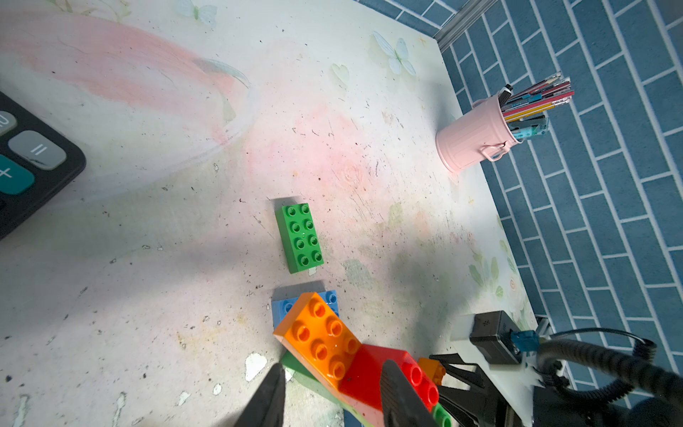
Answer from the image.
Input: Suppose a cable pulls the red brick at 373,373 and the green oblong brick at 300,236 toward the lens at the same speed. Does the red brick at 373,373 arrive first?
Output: yes
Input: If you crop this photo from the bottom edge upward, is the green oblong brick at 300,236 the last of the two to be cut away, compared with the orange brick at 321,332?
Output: yes
